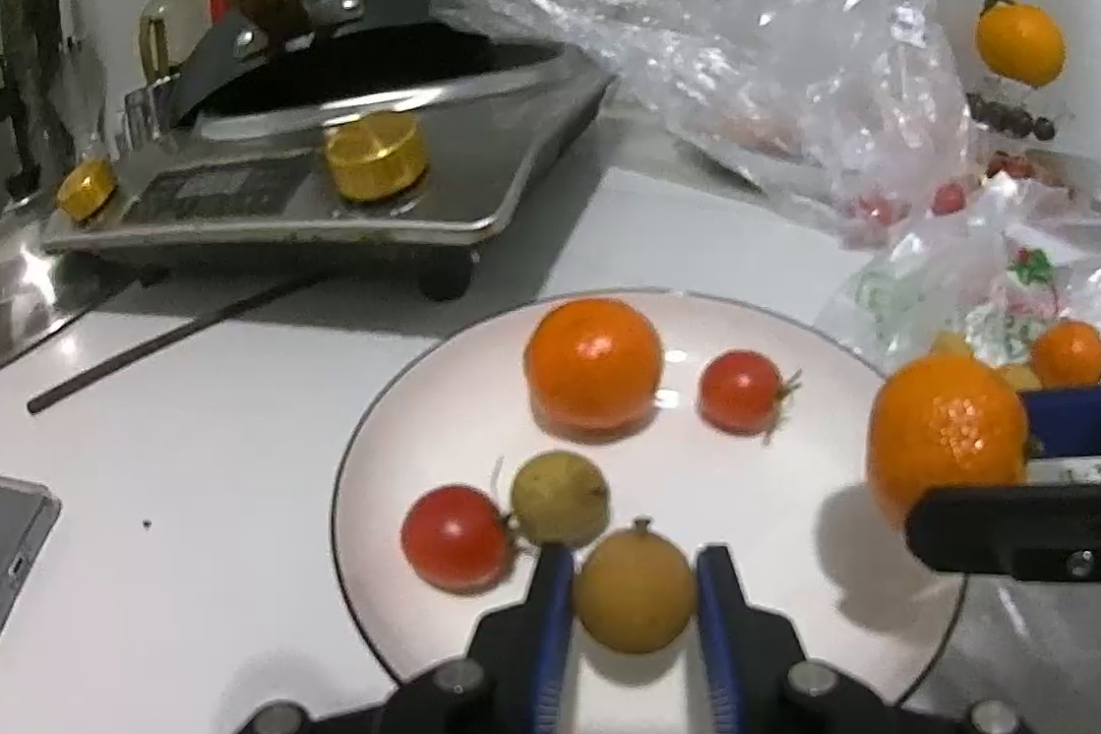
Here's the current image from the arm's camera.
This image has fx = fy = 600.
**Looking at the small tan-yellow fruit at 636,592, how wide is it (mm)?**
24 mm

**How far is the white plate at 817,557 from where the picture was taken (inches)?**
6.7 in

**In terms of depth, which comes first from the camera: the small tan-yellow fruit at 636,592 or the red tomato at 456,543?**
the small tan-yellow fruit

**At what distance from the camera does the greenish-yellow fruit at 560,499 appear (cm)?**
15.5 cm

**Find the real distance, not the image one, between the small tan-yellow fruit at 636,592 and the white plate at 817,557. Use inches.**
3.3 in

